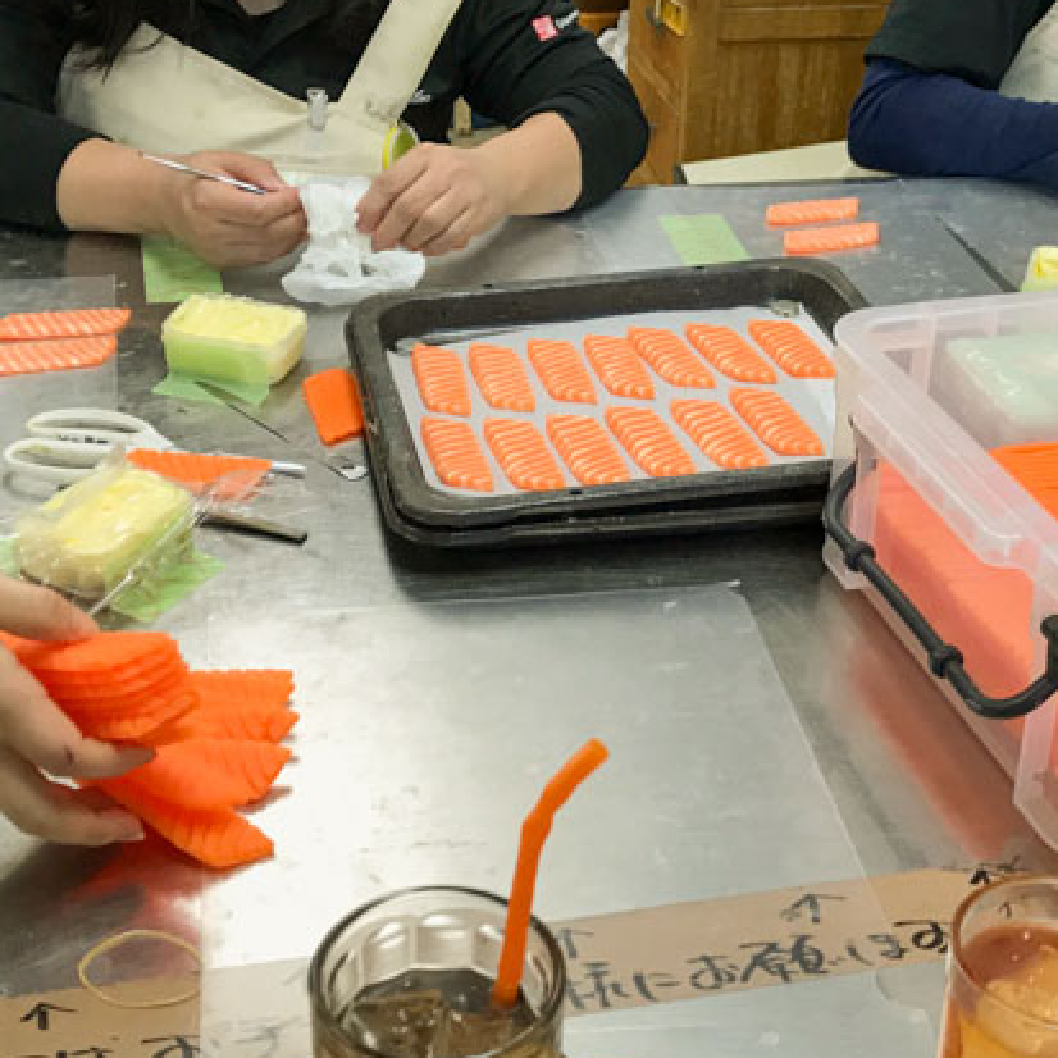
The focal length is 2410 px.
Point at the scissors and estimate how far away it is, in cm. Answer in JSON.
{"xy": [88, 444], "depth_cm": 146.5}
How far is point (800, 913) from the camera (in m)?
1.159
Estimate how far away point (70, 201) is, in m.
1.759
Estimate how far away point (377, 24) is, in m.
2.001
